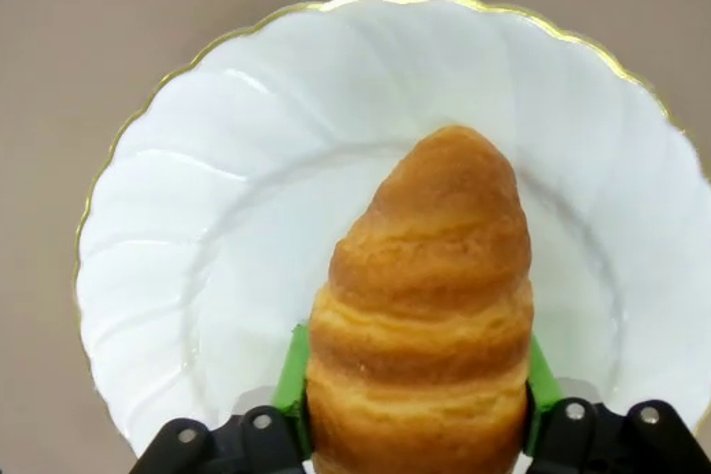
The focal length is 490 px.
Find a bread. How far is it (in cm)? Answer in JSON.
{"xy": [420, 323], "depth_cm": 10.2}
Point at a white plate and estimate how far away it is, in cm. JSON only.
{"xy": [231, 186], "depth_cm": 13.6}
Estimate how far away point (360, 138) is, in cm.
13.1
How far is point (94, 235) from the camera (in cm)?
13.9
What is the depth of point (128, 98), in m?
0.140
